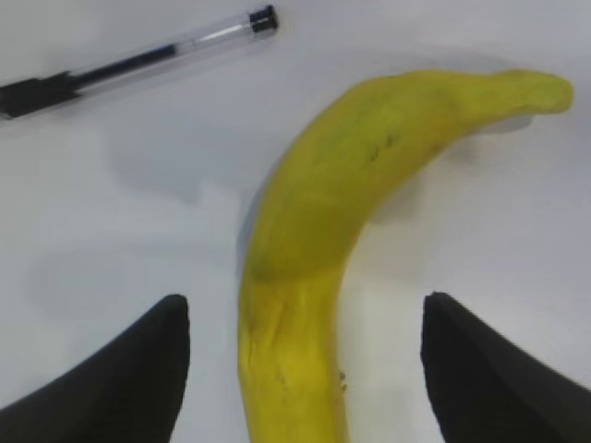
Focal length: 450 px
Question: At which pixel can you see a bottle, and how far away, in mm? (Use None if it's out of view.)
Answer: None

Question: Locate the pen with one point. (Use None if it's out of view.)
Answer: (138, 59)

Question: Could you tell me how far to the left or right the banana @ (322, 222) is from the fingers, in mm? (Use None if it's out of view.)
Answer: Close to 6 millimetres to the right.

